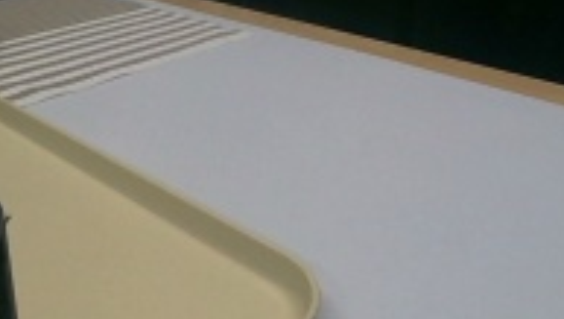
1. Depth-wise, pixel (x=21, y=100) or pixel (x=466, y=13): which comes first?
pixel (x=21, y=100)
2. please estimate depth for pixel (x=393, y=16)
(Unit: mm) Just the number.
1501
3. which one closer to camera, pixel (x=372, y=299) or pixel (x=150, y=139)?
pixel (x=372, y=299)
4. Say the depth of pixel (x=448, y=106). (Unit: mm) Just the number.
438
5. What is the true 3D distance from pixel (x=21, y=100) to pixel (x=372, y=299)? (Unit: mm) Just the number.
292
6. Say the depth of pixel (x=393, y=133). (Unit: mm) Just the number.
400
